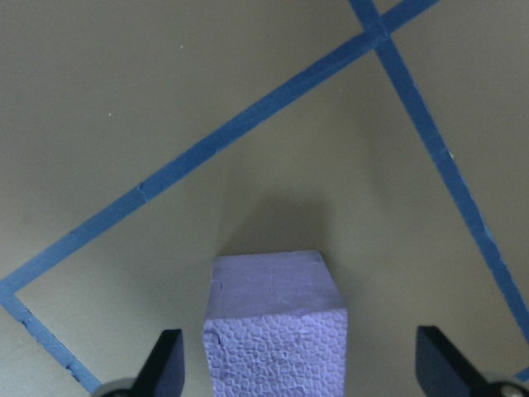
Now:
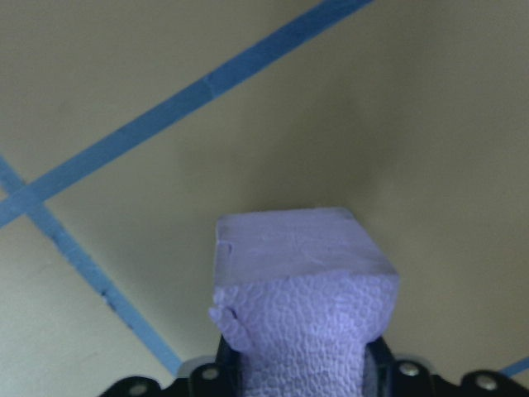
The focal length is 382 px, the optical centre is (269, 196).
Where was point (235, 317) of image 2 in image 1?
moved
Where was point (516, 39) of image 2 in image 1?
[395, 137]
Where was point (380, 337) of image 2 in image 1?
on the gripper
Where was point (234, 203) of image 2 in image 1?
[172, 284]
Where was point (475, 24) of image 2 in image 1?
[357, 129]
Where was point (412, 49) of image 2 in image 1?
[306, 152]
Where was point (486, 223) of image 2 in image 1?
[399, 288]
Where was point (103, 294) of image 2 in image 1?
[68, 367]
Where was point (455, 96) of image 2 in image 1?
[350, 185]
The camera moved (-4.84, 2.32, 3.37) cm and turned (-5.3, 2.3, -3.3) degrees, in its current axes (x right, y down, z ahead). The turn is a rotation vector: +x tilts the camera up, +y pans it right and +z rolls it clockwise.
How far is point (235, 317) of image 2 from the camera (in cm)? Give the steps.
In image 1: it moved, so can't triangulate
Depth by eye ≈ 11.6 cm
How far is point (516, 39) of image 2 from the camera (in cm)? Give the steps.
In image 1: (395, 137)
Lens distortion: small
Without the rotation = (395, 137) rotated by (5.3, -2.3, 3.3) degrees = (384, 108)
Parallax in x = 384 − 516 = -132 px
Pixels from centre = 384 − 269 = 115 px
Depth = (focal length × move right − pixels from centre × move ahead) / parallax = (382 × (-4.84) − 115 × 3.37) / (-132) = (-1848.88 − 387.55) / (-132) = -2236.43 / (-132) = 16.9 cm
